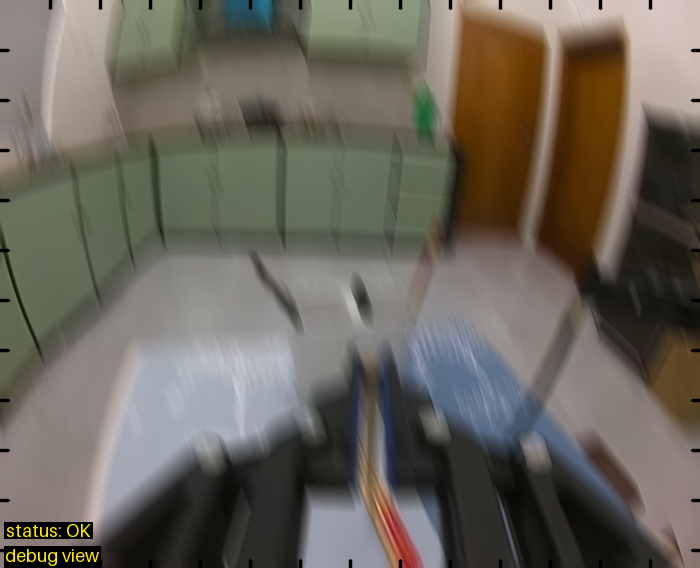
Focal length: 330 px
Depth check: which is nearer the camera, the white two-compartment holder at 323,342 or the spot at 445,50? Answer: white two-compartment holder at 323,342
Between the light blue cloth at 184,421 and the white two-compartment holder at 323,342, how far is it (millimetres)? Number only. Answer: 203
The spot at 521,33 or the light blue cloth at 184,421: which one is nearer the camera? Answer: light blue cloth at 184,421
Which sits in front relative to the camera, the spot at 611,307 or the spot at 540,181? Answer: spot at 611,307
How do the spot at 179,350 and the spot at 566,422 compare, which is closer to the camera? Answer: spot at 179,350
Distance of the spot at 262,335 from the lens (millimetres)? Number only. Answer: 1326
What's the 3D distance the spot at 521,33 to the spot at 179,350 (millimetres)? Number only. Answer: 3199
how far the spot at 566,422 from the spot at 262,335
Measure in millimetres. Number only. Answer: 1252
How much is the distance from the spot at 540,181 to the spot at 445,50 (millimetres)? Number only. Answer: 1423
